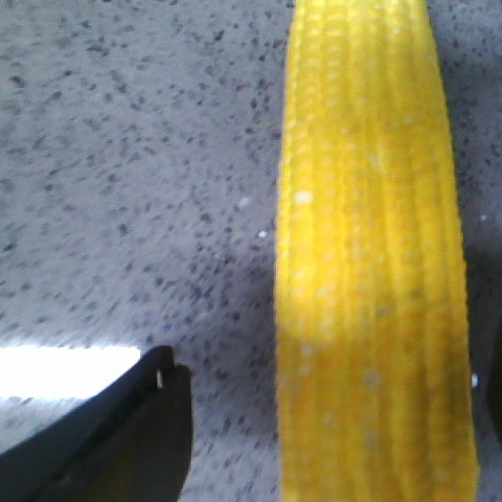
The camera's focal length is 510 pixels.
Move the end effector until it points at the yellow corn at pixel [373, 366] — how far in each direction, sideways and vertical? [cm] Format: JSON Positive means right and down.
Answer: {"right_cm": 0.8, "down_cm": -0.3}
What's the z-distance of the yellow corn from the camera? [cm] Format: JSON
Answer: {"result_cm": 11.7}
